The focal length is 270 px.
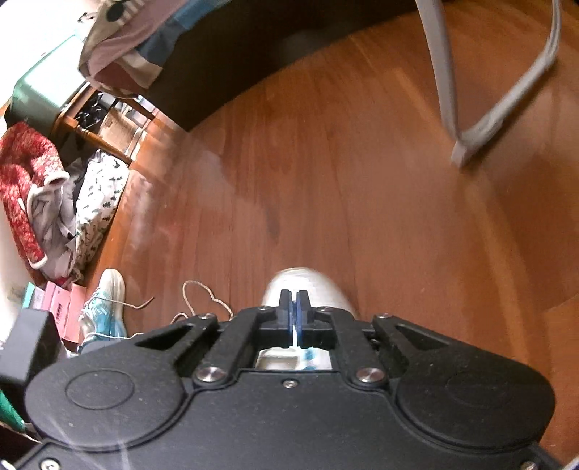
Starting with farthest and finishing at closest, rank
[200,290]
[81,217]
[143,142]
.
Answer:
1. [143,142]
2. [81,217]
3. [200,290]

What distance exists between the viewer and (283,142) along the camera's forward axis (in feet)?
1.47

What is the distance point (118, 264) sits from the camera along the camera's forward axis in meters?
0.67

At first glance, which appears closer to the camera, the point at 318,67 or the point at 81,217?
the point at 318,67

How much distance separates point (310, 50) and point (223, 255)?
52.1 centimetres

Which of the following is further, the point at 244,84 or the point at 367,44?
the point at 244,84

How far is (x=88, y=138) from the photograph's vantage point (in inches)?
34.54

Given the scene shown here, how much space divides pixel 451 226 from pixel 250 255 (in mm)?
264

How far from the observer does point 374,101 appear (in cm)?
37.4

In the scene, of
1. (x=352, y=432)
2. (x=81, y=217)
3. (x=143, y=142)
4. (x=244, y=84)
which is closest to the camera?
(x=352, y=432)

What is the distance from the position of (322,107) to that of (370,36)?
252 mm

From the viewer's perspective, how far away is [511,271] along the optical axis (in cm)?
19.1

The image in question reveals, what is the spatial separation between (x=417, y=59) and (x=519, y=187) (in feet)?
0.97

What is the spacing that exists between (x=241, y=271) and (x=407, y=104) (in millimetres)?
345

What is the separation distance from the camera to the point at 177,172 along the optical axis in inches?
25.41

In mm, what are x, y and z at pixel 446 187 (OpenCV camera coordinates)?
(174, -51, 262)

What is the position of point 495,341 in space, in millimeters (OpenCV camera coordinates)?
(186, 99, 177)

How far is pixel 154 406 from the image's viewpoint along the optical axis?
42mm

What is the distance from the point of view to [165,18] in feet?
1.43

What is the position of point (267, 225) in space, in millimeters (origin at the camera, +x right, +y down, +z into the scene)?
(-34, -11, 387)

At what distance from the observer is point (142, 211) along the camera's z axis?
0.69 meters

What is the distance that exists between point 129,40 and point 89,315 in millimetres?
661
